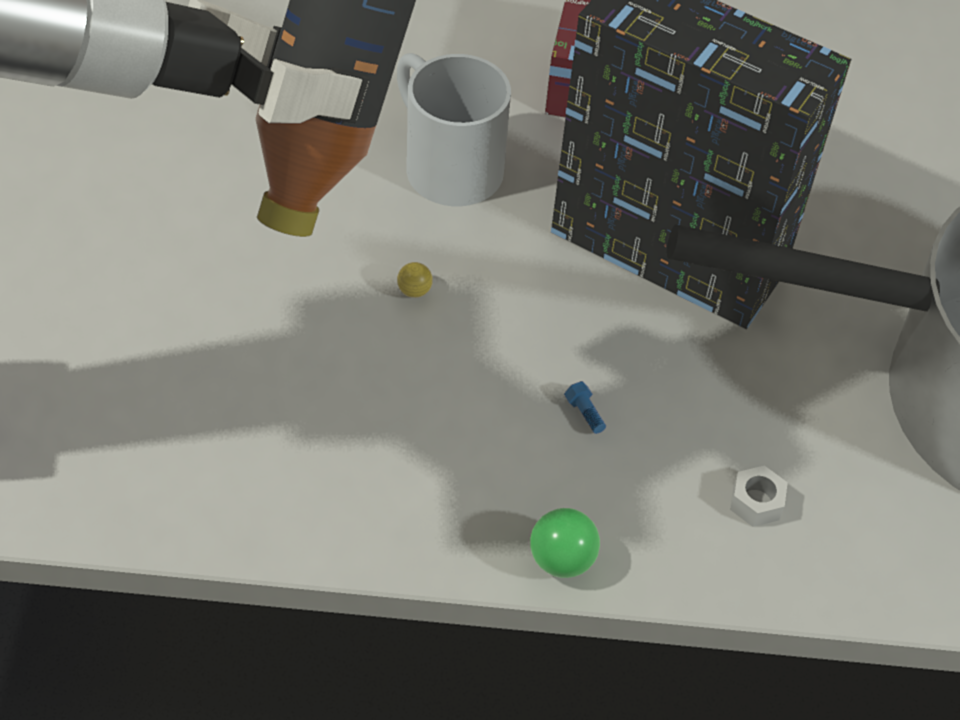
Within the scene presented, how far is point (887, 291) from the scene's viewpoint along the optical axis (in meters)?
1.007

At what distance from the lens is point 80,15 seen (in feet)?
2.307

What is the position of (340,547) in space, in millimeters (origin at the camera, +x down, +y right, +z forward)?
(117, -87, 1009)

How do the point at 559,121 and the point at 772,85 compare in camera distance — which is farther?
the point at 559,121

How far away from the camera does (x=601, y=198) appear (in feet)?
3.670

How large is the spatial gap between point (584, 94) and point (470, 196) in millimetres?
154

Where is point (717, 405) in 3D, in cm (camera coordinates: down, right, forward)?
(3.1, 16.0, 109.0)

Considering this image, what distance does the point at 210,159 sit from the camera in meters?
1.202

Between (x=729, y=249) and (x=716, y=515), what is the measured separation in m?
0.174

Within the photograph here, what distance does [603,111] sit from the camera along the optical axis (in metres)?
1.059

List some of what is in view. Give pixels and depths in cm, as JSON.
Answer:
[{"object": "nut", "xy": [763, 484], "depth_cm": 104.4}, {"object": "mug", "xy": [453, 148], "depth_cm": 113.9}]

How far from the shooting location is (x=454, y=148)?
3.735 ft

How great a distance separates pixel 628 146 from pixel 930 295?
0.217 m

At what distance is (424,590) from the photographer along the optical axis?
3.262 ft

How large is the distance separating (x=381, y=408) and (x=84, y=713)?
845mm

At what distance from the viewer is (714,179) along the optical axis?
41.16 inches

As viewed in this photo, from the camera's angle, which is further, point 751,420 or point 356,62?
point 751,420

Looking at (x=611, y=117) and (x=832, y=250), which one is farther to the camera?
(x=832, y=250)
